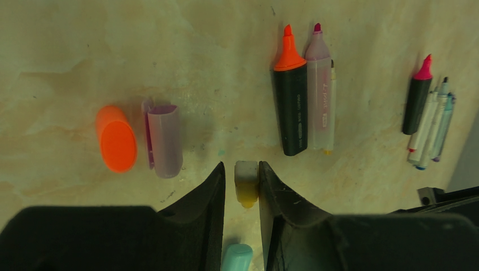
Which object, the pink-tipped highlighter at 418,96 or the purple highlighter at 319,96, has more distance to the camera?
The pink-tipped highlighter.
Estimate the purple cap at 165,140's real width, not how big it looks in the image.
0.019 meters.
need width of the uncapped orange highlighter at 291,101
0.026 meters.
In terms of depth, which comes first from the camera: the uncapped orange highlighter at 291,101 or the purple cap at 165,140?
The purple cap.
